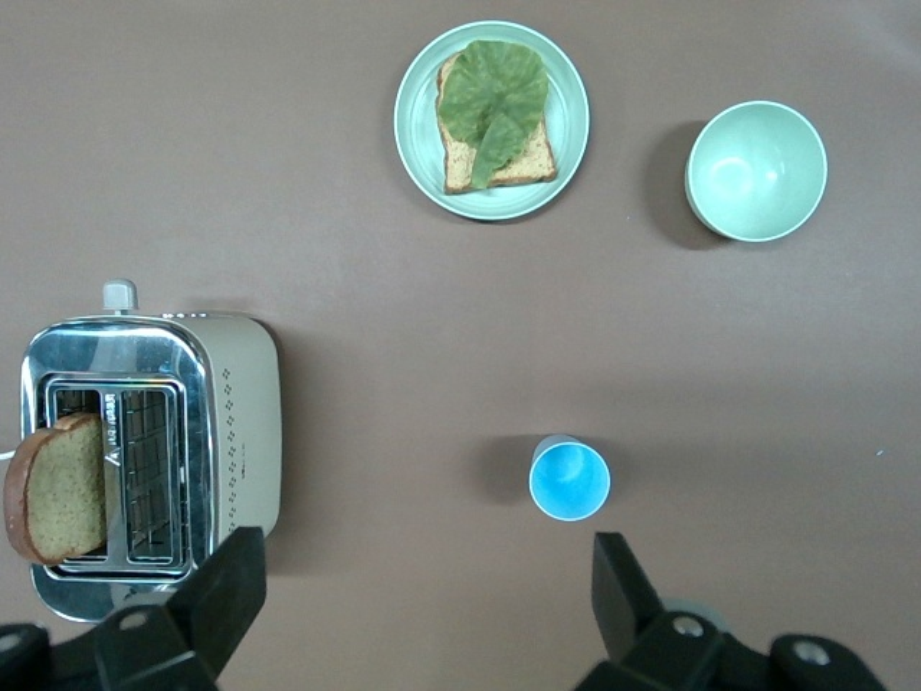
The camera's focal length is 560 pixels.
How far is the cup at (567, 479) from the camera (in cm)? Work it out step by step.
Real size ≈ 8.5 cm
Edges: (549, 515), (585, 444)
Apparent size = sqrt((585 - 549)^2 + (515 - 444)^2) = 80 px
Depth = focal length * real size / apparent size = 560 * 8.5 / 80 = 59.5 cm
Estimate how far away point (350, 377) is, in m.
0.614
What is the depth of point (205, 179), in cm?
59.8
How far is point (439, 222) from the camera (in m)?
0.601
